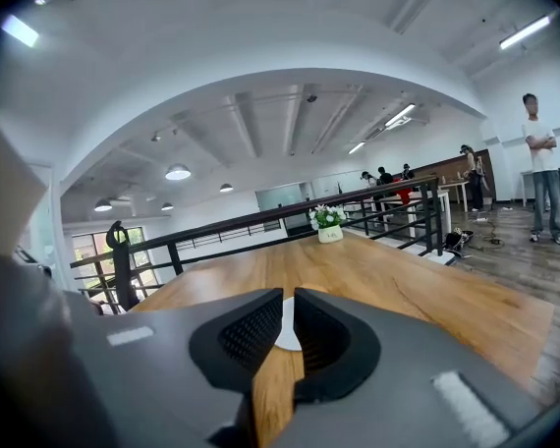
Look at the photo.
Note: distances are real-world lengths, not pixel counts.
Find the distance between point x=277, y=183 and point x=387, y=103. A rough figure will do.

around 4.7 m

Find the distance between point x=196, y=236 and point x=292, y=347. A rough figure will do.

around 1.1 m

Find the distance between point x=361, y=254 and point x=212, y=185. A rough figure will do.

around 6.5 m

